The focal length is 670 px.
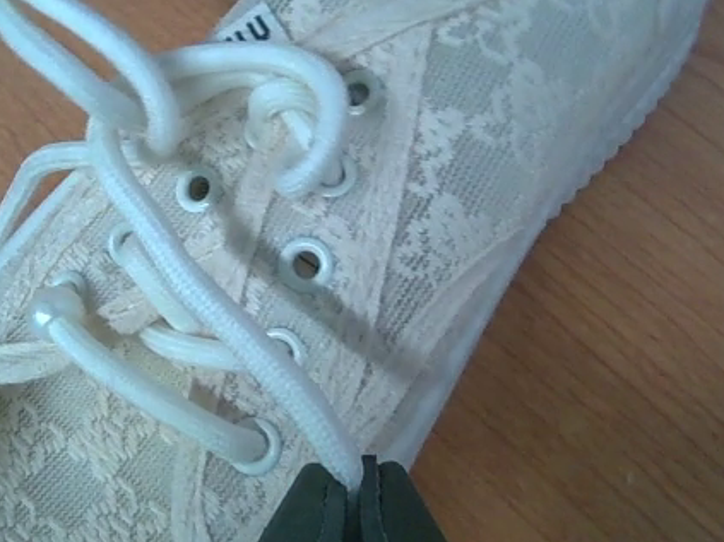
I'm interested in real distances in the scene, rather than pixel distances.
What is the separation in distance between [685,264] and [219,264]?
0.368 ft

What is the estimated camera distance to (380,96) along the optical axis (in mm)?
113

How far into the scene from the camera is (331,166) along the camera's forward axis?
0.105m

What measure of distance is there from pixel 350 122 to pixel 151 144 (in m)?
0.033

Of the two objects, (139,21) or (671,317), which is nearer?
(671,317)

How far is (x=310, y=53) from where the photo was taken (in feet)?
0.350

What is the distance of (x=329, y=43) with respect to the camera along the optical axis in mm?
115

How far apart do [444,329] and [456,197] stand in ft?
0.071

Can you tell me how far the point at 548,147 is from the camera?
111 millimetres

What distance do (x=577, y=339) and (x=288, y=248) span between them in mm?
82

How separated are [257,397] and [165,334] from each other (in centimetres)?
1.9

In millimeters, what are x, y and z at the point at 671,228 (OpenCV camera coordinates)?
(75, -10, 164)

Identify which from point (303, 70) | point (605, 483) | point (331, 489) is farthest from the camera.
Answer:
point (605, 483)

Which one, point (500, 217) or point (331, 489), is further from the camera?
point (500, 217)

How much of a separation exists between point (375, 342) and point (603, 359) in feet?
0.241

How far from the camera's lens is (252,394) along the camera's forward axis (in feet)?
0.361

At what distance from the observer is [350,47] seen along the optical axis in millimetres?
114

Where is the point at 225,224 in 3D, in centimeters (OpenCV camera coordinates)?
(-2.3, -0.8, 11.4)

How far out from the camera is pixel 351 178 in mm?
110

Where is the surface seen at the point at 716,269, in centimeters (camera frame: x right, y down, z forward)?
(8.4, 0.0, 16.1)

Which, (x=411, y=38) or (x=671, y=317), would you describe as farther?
(x=671, y=317)

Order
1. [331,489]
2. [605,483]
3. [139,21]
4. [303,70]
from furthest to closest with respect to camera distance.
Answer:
[139,21] → [605,483] → [303,70] → [331,489]

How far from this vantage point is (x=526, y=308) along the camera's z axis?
16.1 cm
